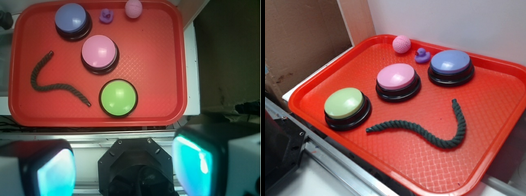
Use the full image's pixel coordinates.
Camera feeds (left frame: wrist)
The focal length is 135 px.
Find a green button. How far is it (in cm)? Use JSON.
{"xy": [118, 98], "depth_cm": 27.1}
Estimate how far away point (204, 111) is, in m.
0.350
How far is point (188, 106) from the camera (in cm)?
30.9
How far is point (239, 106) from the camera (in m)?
0.281
